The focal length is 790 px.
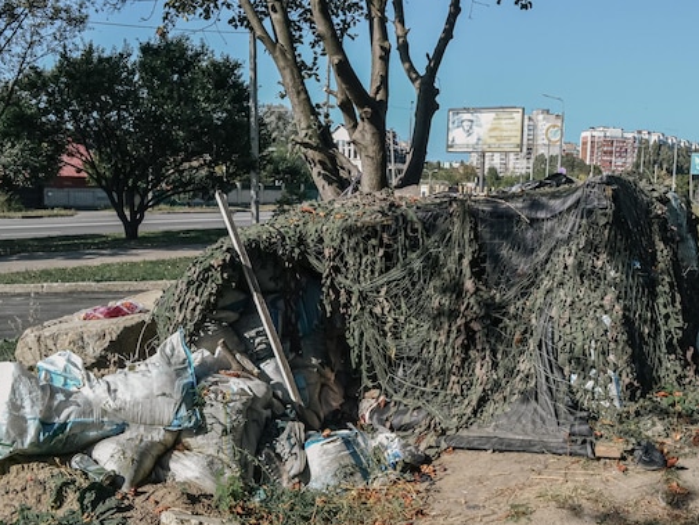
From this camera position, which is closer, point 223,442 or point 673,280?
point 223,442

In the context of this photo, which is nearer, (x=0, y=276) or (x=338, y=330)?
(x=338, y=330)

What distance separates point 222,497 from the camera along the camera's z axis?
4116mm

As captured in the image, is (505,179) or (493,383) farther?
(505,179)

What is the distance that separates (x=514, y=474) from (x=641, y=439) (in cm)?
85

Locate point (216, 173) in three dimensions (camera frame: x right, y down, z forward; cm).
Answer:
(-427, -285, 2548)

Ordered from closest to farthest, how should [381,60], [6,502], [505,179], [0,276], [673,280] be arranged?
1. [6,502]
2. [673,280]
3. [381,60]
4. [0,276]
5. [505,179]

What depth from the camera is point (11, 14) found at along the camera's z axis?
19.8 metres

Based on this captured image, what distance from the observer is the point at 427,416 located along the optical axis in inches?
211

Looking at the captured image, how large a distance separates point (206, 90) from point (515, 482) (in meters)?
21.0

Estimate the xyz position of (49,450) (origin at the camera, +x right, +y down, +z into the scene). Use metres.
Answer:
(-1.63, 1.02, 4.33)

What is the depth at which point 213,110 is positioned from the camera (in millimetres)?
23794

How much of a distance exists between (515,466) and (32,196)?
53.2m

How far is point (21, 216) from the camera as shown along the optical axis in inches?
1620

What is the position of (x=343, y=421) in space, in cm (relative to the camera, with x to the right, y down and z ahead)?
(-4, 114, 563)

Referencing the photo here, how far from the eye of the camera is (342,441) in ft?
15.8

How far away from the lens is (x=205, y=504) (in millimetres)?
4197

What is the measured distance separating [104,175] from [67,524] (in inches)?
893

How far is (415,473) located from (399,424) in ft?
2.34

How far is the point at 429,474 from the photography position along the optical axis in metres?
4.65

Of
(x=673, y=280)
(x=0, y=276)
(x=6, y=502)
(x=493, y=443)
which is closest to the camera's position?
(x=6, y=502)

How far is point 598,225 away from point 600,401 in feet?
3.85

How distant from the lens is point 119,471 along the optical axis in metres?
4.25
